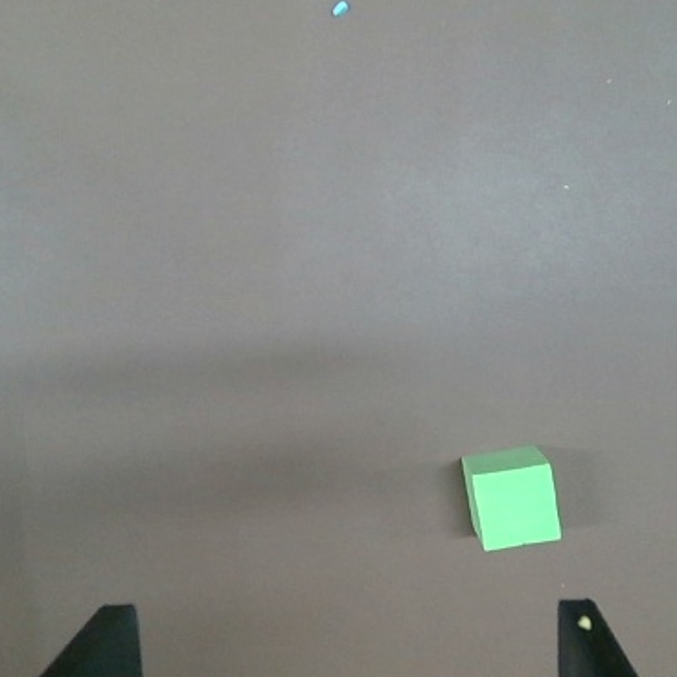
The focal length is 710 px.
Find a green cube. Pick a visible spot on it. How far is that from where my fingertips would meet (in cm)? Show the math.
Where the fingertips would meet: at (351, 611), depth ≈ 16.4 cm
Green cube: at (510, 482), depth ≈ 52.7 cm
Ahead = object depth - fingertip depth = 52.7 - 16.4 = 36.3 cm
Right of the fingertips ≈ 9.4 cm
Down from the fingertips ≈ 3.7 cm
Straight-line distance = sqrt(ahead^2 + right^2 + down^2) = sqrt(36.3^2 + 9.4^2 + 3.7^2) = 37.7 cm
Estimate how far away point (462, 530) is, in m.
0.592
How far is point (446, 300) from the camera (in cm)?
57.2
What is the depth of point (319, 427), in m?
0.583
